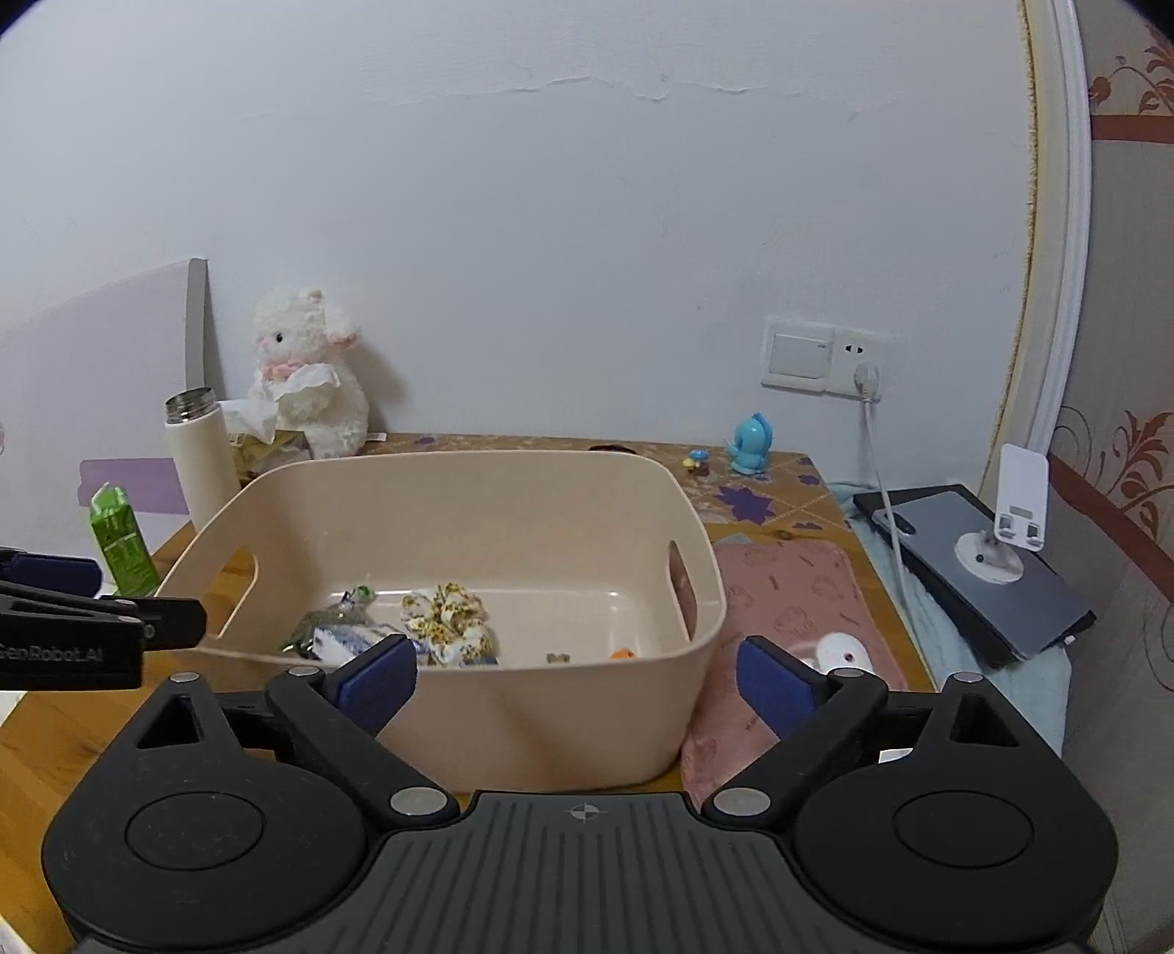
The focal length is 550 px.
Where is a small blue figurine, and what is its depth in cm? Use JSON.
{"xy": [752, 435], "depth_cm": 60.0}
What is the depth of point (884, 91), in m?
0.440
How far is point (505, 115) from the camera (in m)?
0.506
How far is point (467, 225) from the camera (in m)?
0.578
